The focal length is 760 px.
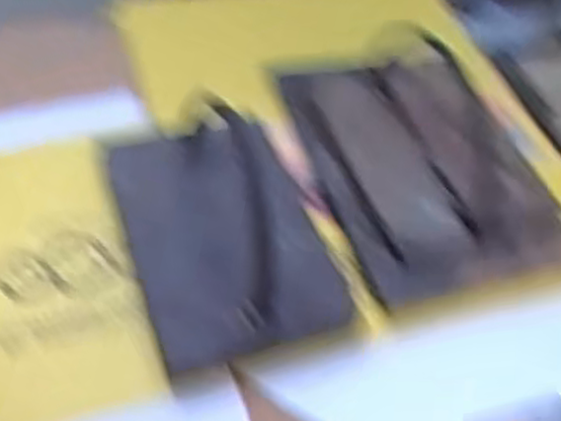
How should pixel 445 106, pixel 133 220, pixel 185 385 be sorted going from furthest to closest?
pixel 445 106 → pixel 133 220 → pixel 185 385

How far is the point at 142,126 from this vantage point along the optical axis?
73.3cm

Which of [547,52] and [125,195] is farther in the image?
[547,52]

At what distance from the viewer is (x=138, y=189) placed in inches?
25.81

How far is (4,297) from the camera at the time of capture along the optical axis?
596mm

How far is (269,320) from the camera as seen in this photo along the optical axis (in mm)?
575

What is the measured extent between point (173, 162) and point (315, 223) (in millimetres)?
143

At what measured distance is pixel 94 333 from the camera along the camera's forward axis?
0.58m

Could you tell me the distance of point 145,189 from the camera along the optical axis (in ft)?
2.15

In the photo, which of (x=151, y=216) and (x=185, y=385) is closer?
(x=185, y=385)

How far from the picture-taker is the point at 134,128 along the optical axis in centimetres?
73.4

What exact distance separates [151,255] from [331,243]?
5.97 inches

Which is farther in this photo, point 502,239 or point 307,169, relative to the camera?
point 307,169

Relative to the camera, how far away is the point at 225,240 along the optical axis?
2.026 ft

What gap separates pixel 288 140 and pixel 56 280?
9.52 inches

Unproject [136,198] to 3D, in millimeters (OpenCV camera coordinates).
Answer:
(-123, -11, 650)

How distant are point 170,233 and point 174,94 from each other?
1.618 feet

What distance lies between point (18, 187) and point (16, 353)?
18.0cm

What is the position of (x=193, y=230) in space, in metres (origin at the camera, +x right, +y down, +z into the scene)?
(-0.072, 0.017, 0.631)

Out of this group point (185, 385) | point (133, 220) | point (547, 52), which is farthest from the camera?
point (547, 52)

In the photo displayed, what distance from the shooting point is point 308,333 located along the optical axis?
0.59 meters

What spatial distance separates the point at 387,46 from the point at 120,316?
421mm

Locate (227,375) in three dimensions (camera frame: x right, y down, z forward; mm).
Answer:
(-38, 119, 552)
